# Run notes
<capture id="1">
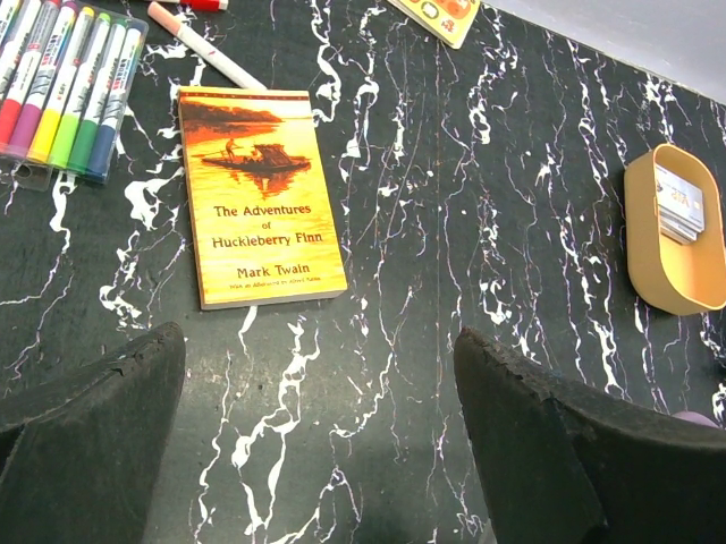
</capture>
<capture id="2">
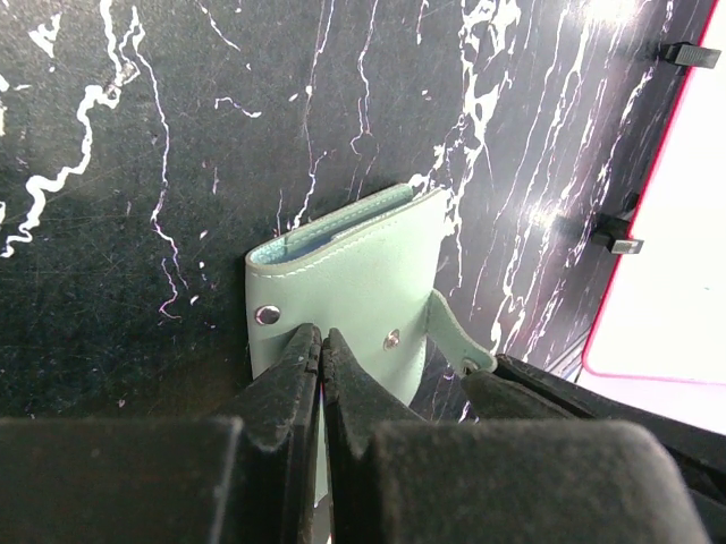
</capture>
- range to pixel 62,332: 9.3 centimetres
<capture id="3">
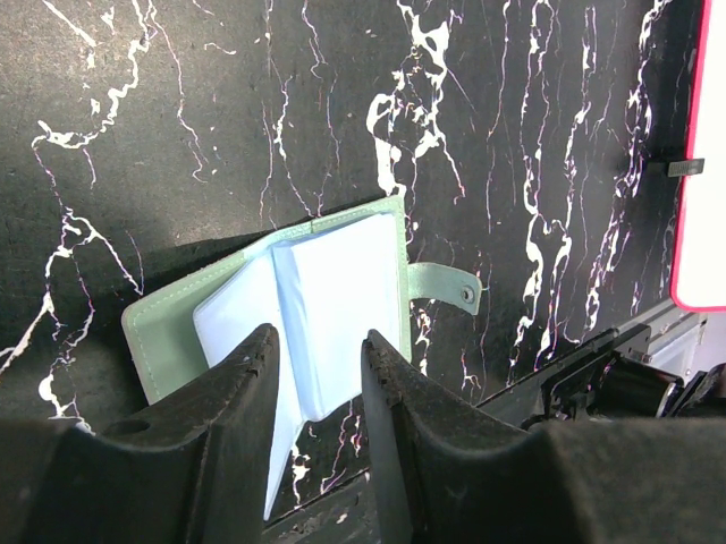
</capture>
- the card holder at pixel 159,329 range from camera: 18.8 centimetres
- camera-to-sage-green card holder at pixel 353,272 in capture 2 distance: 15.0 centimetres
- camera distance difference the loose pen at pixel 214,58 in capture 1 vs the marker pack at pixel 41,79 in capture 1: 7.1 centimetres
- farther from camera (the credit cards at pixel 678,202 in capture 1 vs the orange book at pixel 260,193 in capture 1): the credit cards
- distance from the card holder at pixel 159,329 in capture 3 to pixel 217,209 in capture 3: 5.4 centimetres
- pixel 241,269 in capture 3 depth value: 20.2 centimetres
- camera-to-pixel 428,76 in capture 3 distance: 25.9 centimetres
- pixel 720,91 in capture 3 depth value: 42.7 centimetres
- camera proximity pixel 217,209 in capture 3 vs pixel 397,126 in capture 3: pixel 217,209 in capture 3
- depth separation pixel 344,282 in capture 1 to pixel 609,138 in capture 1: 23.8 centimetres
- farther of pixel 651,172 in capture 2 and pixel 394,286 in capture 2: pixel 651,172 in capture 2
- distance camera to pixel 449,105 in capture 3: 27.5 centimetres
